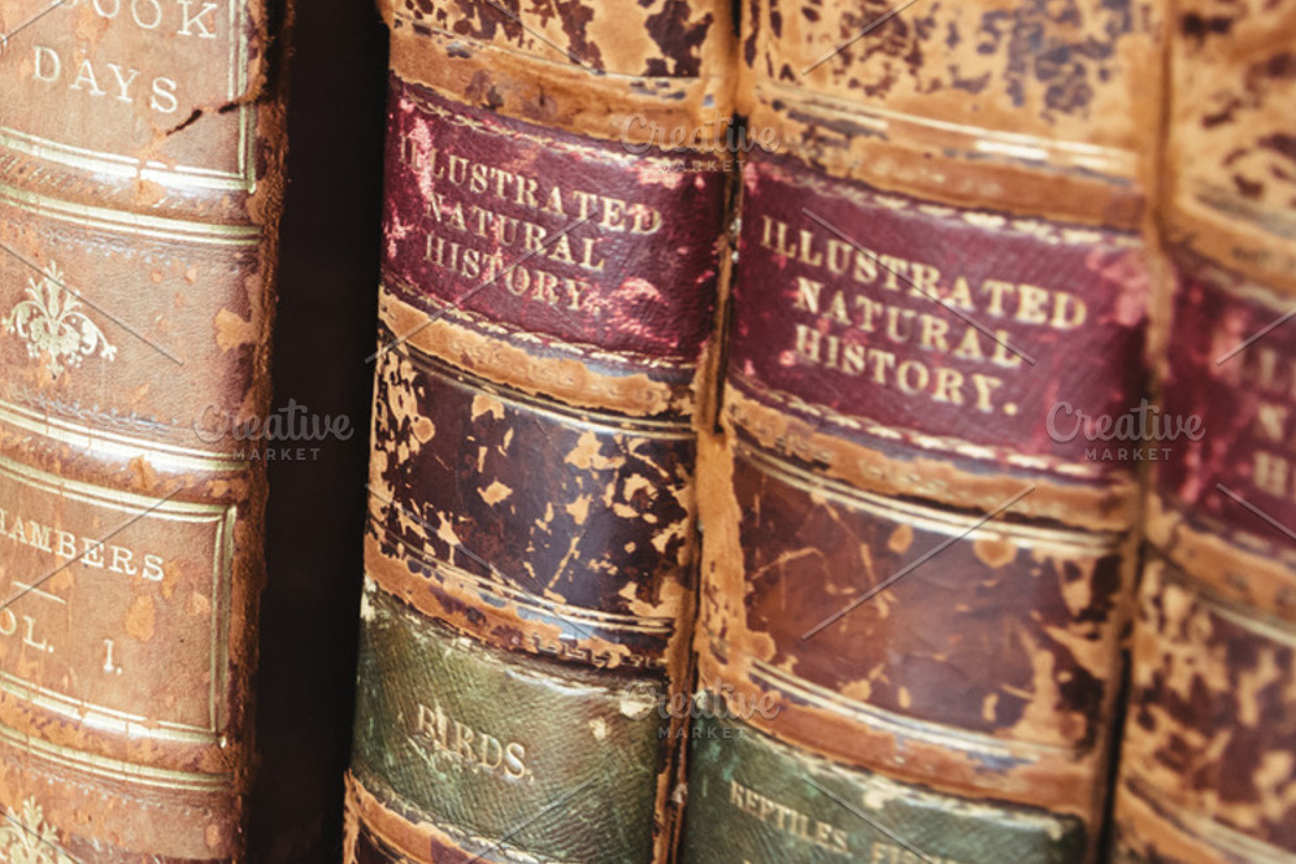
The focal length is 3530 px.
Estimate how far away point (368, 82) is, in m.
0.46
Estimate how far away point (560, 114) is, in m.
0.43
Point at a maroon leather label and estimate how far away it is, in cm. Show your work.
Location: (933, 316)
Opposite edges: (739, 274), (1140, 364)
Span in pixels = √((1140 - 739)² + (364 - 274)²) = 411 px
Physical span ≈ 4.7 cm
Depth = focal length · physical span / span in pixels = 3530 · 4.7 / 411 = 40.4 cm
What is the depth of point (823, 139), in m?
0.41
